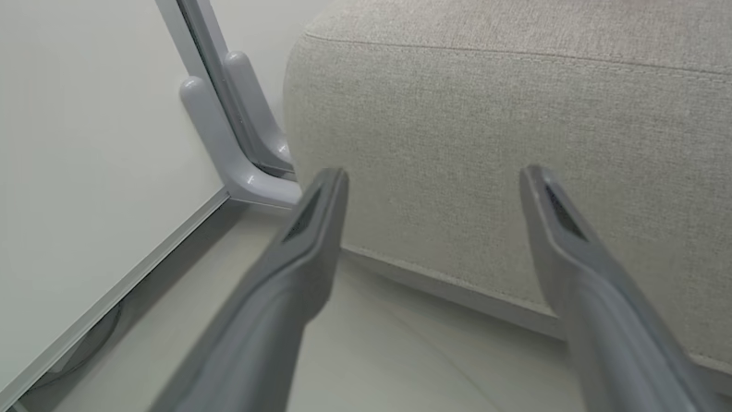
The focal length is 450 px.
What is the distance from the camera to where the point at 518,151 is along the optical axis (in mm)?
291

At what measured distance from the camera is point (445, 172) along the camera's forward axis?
0.34 meters

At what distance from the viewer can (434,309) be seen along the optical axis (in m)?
0.56

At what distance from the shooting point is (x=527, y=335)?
1.633 feet

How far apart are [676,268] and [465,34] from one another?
213 mm

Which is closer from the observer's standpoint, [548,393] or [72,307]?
[548,393]

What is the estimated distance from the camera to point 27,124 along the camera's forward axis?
1.562 ft

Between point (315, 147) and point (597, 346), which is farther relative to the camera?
point (315, 147)

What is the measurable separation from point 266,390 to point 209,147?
633 mm

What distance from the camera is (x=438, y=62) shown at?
31.2 cm

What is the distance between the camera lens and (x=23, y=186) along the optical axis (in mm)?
489

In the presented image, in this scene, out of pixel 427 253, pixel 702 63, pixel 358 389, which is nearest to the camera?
pixel 702 63

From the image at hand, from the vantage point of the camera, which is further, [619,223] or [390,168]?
[390,168]

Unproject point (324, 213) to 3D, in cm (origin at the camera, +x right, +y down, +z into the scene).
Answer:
(-0.8, 0.1, 9.5)

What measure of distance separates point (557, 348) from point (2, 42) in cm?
61.6

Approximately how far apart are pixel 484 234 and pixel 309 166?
0.603ft

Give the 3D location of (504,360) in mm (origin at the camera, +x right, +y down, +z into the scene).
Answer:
(148, 165, 487)

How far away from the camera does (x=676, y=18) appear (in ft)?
0.77

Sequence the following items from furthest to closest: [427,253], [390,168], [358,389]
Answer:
[358,389]
[427,253]
[390,168]

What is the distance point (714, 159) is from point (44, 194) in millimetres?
588

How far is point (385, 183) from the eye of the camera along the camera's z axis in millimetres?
389

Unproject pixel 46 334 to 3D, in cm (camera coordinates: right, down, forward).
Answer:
(-33.0, 13.2, 54.2)

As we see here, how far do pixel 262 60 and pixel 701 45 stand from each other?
24.10 inches
